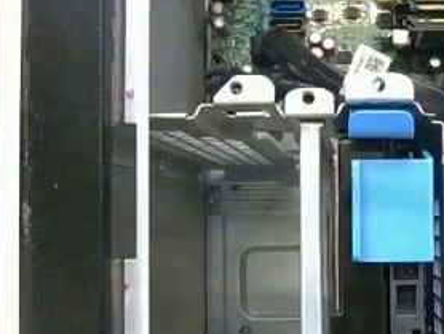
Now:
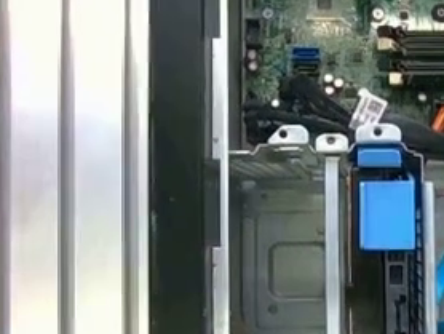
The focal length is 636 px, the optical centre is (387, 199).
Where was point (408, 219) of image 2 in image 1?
[423, 216]
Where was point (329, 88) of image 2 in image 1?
[317, 50]
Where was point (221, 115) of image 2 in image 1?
[139, 58]
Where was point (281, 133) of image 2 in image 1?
[234, 86]
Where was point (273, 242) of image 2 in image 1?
[247, 246]
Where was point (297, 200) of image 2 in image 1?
[279, 195]
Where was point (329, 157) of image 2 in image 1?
[306, 123]
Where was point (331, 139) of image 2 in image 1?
[309, 97]
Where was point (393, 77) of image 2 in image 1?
[398, 36]
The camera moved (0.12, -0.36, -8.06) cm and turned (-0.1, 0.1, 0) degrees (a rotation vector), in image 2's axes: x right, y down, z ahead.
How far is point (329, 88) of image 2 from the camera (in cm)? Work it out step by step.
Same point in image 1: (317, 50)
Lens distortion: small
Without the rotation = (317, 50) rotated by (0.1, -0.1, 0) degrees = (316, 49)
Shift in y = 49 - 88 = -39 px
Pixels from centre = 49 - 199 = -150 px
Depth = (focal length * move down - pixels from centre * move ahead) / shift = (636 * (-0.36) - (-150) * (-8.06)) / (-39) = (-228.96 - 1209) / (-39) = -1437.96 / (-39) = 36.9 cm
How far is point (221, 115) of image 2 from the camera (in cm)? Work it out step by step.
Same point in image 1: (139, 58)
Lens distortion: small
Without the rotation = (139, 58) rotated by (0.1, -0.1, 0) degrees = (138, 57)
Shift in x = 138 - 221 = -83 px
Pixels from centre = 138 - 387 = -249 px
Depth = (focal length * move right - pixels from centre * move ahead) / shift = (636 * 0.12 - (-249) * (-8.06)) / (-83) = (76.32 - 2006.94) / (-83) = -1930.62 / (-83) = 23.3 cm
